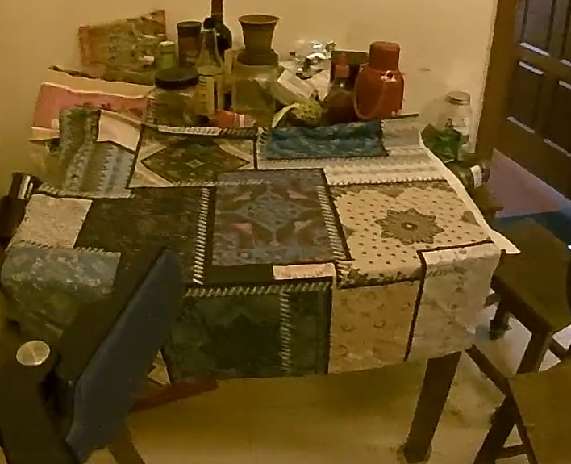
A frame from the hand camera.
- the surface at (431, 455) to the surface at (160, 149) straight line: 95.7 cm
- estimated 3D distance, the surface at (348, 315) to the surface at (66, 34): 100.9 cm
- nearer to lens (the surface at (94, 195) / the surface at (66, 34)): the surface at (94, 195)
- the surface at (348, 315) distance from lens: 71.6 cm
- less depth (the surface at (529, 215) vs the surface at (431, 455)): the surface at (431, 455)
